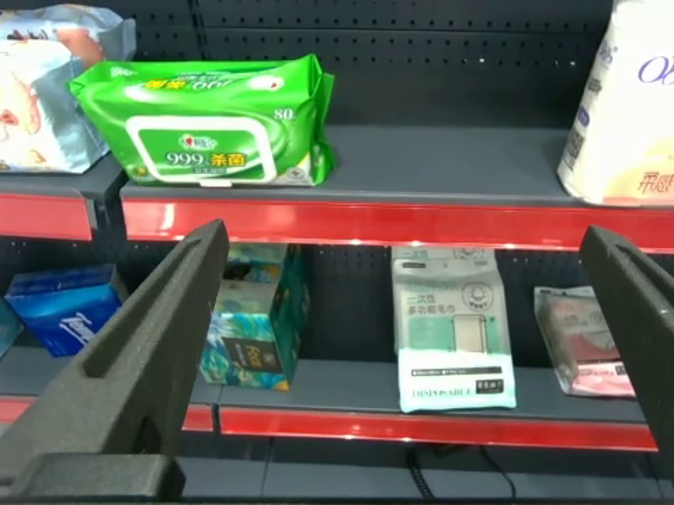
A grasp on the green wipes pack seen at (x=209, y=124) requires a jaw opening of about 4.1 inches.
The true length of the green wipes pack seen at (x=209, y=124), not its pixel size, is 7.1 inches.
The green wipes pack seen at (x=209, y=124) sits 14.4 inches from the camera.
